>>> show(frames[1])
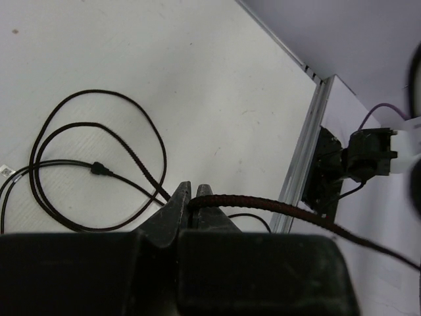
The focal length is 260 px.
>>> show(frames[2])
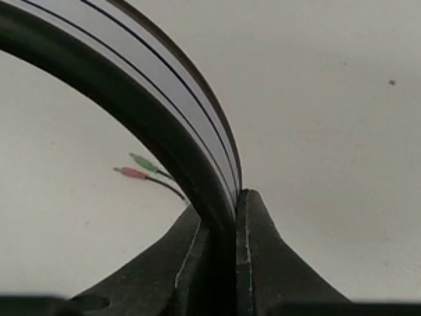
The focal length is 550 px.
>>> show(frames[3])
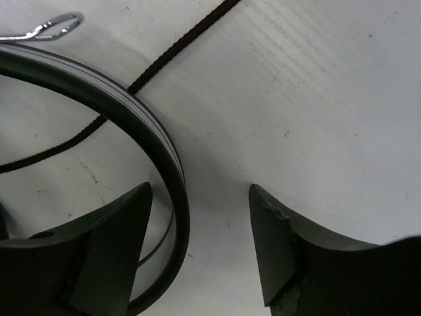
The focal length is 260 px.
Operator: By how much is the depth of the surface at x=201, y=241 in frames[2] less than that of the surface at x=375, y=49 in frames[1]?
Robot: 500 mm.
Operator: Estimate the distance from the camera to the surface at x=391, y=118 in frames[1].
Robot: 742 mm.
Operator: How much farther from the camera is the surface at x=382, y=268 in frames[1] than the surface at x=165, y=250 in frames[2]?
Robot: 514 mm.
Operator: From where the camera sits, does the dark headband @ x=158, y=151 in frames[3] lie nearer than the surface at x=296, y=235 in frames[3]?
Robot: No.
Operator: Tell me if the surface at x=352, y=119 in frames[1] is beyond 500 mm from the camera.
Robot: Yes.
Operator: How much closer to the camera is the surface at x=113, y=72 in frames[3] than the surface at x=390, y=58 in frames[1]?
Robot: 481 mm.
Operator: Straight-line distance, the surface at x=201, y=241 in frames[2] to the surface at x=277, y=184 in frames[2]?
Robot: 462 mm.
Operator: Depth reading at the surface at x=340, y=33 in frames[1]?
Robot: 602 mm.
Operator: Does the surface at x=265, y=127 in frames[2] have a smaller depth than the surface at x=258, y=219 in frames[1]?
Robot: No.
